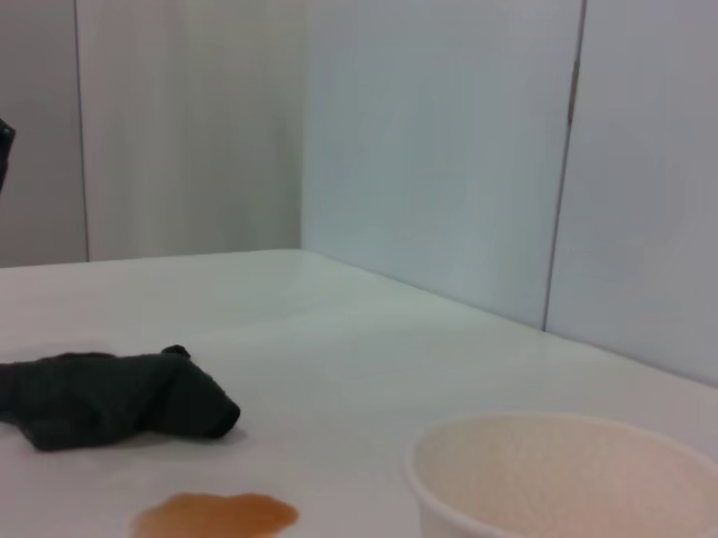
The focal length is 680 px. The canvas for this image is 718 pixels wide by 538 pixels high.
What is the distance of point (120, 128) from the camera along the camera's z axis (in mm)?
1462

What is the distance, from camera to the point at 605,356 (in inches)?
20.32

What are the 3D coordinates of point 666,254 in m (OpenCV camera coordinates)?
(0.213, -0.011, 0.486)

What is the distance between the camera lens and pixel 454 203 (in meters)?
0.638

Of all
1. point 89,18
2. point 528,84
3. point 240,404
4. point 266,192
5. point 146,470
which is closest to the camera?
point 146,470

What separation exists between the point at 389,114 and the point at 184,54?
69.0 centimetres

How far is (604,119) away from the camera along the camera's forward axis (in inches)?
20.12

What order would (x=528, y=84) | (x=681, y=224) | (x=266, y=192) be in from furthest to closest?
(x=266, y=192), (x=528, y=84), (x=681, y=224)

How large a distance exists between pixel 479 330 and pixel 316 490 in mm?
290

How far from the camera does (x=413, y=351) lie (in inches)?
19.79

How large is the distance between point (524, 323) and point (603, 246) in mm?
102

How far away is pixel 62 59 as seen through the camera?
59.92 inches

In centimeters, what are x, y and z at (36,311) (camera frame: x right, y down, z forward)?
(-26.8, 3.3, 55.6)

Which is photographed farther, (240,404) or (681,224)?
(681,224)

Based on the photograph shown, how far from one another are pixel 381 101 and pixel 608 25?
0.852 feet

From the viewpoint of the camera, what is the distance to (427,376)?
455mm

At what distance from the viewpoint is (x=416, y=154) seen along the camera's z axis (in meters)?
0.671

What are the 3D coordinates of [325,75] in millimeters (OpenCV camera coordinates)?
(-46, -223, 775)

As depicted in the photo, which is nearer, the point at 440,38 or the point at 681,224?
the point at 681,224

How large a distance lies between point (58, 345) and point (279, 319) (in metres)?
0.165

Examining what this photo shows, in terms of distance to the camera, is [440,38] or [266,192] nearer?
[440,38]

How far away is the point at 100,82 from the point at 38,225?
0.383 m

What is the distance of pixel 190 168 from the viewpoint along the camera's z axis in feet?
4.215
